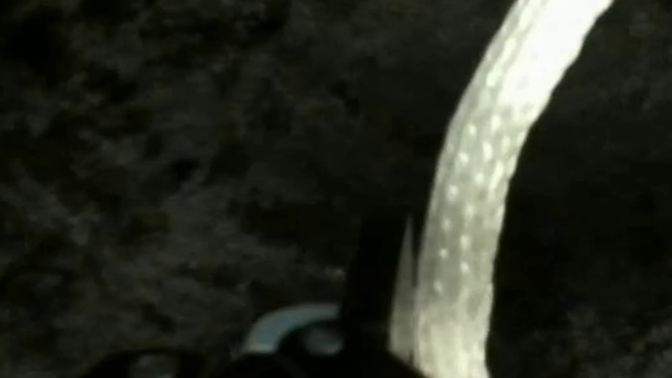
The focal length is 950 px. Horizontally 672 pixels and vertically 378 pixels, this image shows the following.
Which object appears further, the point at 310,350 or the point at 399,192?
the point at 399,192

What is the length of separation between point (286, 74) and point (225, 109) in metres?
0.012

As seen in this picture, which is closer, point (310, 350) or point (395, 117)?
point (310, 350)

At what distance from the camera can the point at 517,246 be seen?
17.7 centimetres

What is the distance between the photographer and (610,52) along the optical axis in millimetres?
167

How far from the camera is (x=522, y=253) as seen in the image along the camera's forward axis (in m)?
0.177

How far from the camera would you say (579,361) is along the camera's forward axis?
0.599ft

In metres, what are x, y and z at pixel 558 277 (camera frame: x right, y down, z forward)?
(0.042, 0.017, 0.178)

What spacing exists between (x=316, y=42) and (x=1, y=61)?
0.052 m

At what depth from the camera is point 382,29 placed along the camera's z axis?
16.7cm

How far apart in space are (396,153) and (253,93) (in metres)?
0.027

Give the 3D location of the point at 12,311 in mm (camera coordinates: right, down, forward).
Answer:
(-56, 21, 182)

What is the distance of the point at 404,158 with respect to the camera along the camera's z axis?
0.568 ft

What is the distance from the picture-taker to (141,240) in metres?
0.178

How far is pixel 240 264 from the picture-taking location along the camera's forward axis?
179mm

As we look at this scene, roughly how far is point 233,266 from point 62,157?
35 millimetres

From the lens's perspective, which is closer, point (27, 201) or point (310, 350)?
point (310, 350)

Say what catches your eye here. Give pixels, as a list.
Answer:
- white rope [562, 9]
